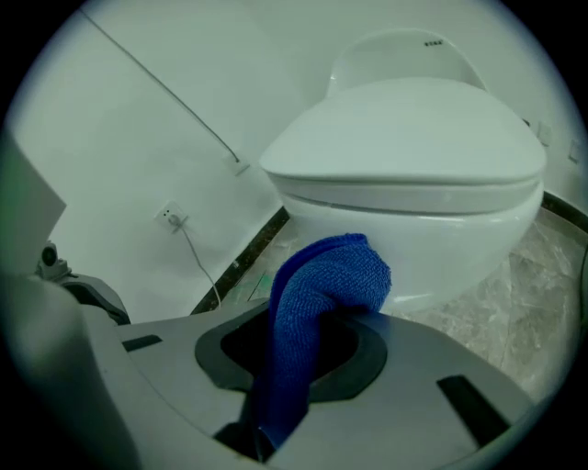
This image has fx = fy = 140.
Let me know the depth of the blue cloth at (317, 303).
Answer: 7.3cm.
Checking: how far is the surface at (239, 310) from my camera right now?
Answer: 8.1cm.
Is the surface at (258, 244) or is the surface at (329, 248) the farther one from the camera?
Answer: The surface at (258, 244).
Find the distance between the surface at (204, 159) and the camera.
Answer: 43.2cm.
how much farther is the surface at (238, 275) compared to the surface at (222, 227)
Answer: 8.2cm.
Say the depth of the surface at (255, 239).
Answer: 65.3cm.
